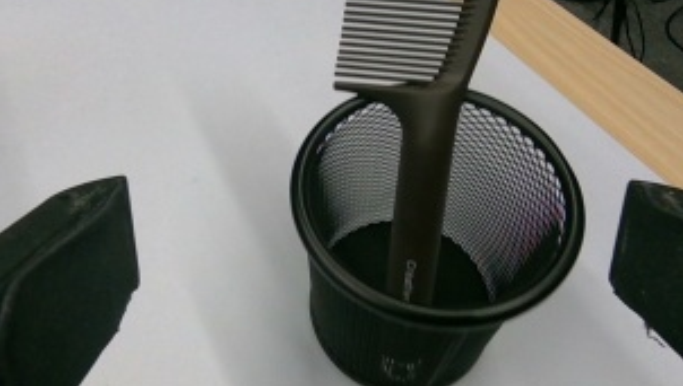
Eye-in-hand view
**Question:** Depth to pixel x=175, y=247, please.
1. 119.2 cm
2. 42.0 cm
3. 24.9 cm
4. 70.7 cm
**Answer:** 3. 24.9 cm

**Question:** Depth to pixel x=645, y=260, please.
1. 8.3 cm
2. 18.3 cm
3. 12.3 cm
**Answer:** 1. 8.3 cm

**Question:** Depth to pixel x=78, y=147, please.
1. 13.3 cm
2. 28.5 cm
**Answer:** 2. 28.5 cm

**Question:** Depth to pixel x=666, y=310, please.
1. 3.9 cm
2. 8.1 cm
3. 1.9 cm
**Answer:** 2. 8.1 cm

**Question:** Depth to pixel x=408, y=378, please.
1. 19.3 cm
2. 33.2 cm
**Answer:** 1. 19.3 cm

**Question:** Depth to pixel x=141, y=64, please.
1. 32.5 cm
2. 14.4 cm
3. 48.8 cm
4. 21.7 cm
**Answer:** 1. 32.5 cm

